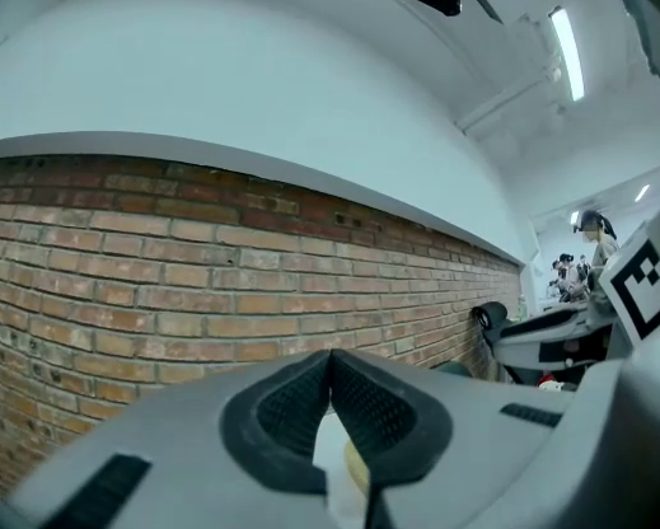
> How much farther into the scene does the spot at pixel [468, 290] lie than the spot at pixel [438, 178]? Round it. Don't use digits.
Twenty centimetres
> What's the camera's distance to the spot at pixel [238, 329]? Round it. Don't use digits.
Forty-three centimetres
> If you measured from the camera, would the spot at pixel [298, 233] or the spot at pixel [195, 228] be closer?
The spot at pixel [195, 228]
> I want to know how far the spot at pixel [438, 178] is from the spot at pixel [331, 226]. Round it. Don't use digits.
Sixty-six centimetres
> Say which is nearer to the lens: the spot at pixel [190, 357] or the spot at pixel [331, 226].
The spot at pixel [190, 357]
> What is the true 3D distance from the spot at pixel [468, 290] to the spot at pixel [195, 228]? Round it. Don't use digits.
One hundred thirty-eight centimetres
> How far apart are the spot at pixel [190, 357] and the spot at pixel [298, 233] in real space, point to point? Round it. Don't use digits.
Forty-three centimetres
